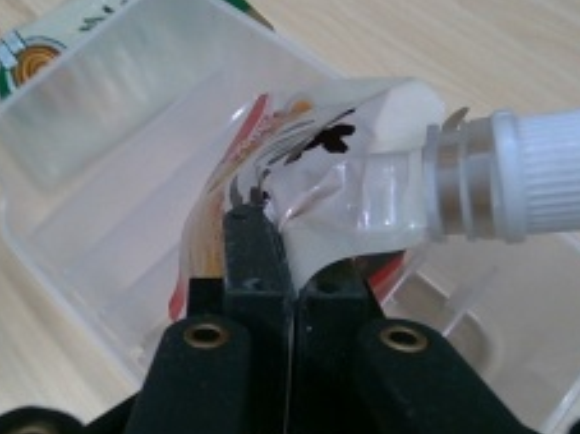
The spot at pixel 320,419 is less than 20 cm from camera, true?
Yep.

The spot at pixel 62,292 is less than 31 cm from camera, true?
Yep.

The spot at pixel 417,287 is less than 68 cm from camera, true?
Yep.

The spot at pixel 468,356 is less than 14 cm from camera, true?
Nope.

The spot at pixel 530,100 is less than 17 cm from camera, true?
Nope.

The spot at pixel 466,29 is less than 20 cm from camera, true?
Nope.

